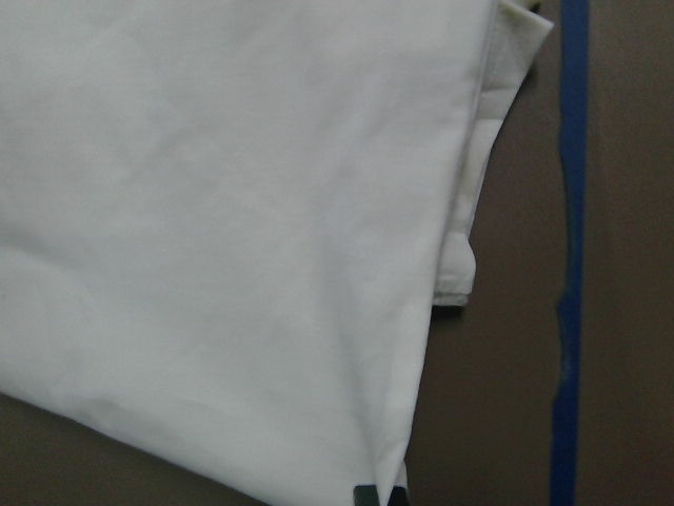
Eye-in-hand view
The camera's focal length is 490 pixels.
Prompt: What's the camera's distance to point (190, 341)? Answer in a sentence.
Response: Seen from the camera, point (190, 341) lies at a depth of 0.215 m.

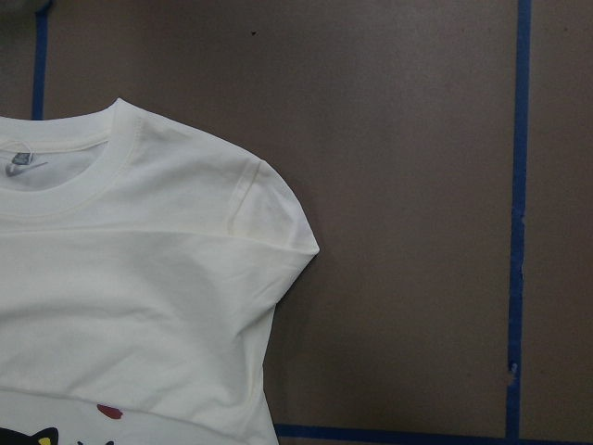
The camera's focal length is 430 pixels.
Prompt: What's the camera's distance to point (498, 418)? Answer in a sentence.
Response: Seen from the camera, point (498, 418) lies at a depth of 0.329 m.

